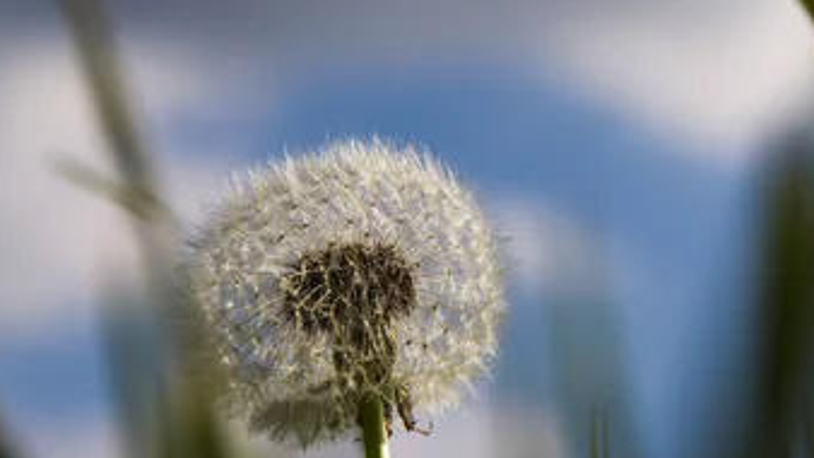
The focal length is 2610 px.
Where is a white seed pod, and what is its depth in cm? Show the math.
Location: (345, 290)
Edges: (198, 331), (499, 244)
Span in the image = sqrt((499 - 198)^2 + (331 - 244)^2) = 313 px
Real span: about 4.4 cm
Depth = focal length * real span / span in the image = 2610 * 4.4 / 313 = 36.7 cm
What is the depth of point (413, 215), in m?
0.372
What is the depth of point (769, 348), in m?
0.179
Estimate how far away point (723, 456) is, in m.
0.181
